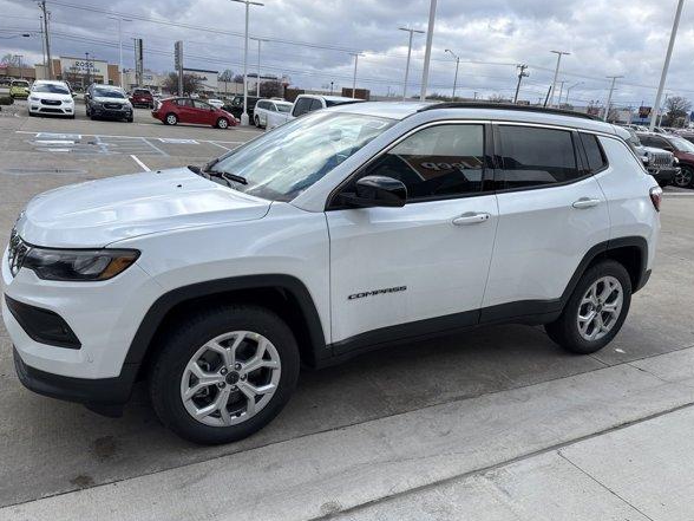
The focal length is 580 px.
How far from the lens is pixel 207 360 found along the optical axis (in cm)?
289

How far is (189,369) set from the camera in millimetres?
2788

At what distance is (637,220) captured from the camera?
4.38 m

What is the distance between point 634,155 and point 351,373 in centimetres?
279

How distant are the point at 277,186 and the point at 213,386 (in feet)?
3.75

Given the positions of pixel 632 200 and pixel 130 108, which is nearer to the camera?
pixel 632 200

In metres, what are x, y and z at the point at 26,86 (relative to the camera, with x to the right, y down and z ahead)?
(-30.09, -16.29, 53.77)

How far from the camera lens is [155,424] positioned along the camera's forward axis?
322 cm

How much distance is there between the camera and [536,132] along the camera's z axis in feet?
13.1

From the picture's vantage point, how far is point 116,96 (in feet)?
91.1

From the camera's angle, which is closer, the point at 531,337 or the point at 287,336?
the point at 287,336

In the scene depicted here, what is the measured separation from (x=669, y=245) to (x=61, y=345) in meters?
9.19

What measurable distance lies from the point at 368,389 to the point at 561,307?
5.07 ft

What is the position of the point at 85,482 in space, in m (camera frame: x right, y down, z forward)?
(-1.23, 1.04, 2.71)

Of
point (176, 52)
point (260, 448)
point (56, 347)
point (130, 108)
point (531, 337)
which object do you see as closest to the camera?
point (56, 347)

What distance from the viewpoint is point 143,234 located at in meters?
2.59

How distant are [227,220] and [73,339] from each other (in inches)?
34.3

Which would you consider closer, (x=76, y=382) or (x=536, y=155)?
(x=76, y=382)

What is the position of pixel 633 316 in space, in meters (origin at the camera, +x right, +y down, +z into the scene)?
(2.75, 0.53, 5.58)

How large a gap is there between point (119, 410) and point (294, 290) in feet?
3.34

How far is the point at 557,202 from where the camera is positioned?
3.91 meters

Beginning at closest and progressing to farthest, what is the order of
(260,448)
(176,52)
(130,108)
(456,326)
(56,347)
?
(56,347) → (260,448) → (456,326) → (130,108) → (176,52)

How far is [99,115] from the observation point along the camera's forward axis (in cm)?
2696
